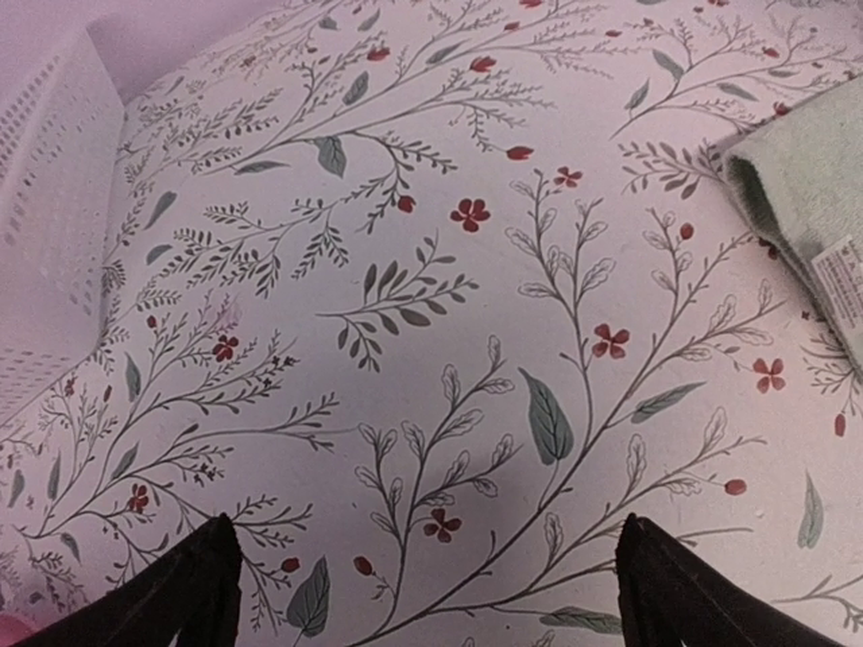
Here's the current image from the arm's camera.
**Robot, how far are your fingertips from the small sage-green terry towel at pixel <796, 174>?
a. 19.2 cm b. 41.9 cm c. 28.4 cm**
a

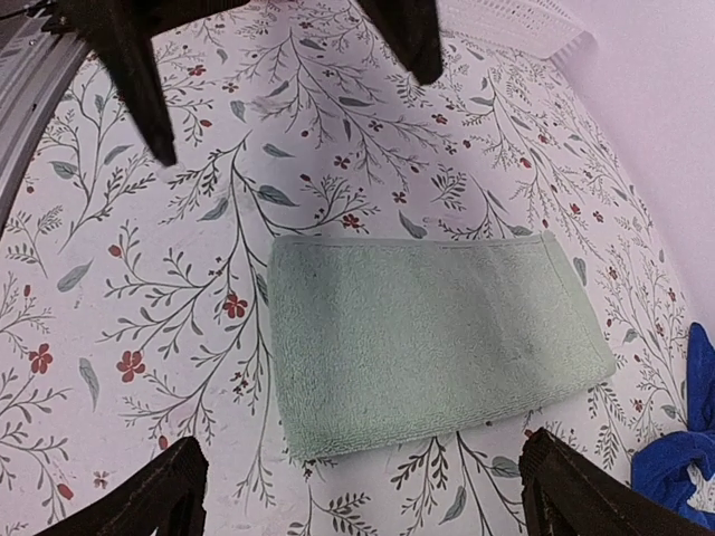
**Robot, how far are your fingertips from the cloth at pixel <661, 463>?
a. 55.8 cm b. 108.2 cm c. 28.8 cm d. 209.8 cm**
c

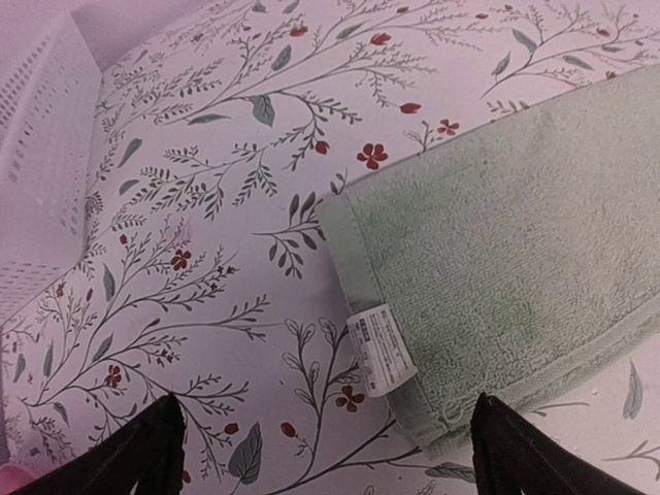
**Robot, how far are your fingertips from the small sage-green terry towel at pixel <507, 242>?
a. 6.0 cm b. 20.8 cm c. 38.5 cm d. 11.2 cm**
d

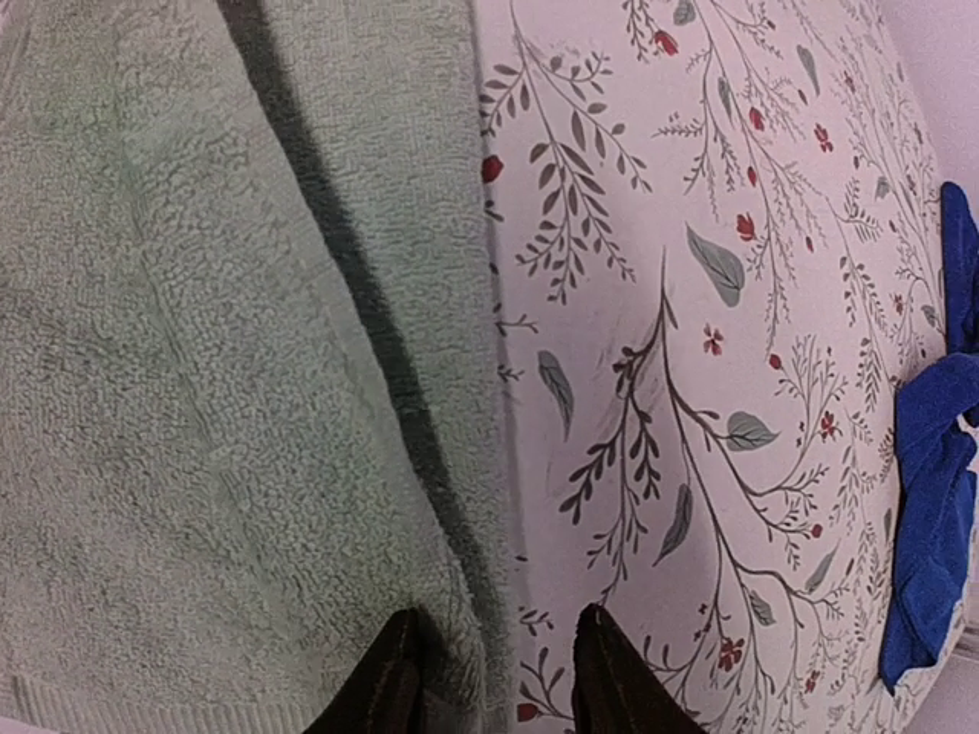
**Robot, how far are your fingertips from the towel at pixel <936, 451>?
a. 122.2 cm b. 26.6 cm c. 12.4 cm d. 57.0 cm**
b

